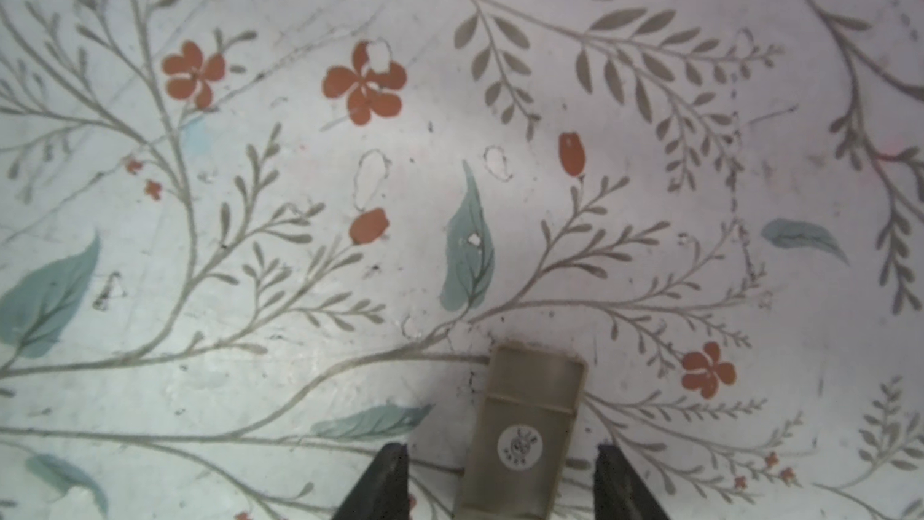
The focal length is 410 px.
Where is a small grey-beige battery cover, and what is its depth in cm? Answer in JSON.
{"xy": [519, 447], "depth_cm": 10.3}
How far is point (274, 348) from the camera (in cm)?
9.7
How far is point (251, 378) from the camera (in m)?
0.10
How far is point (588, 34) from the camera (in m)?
0.09
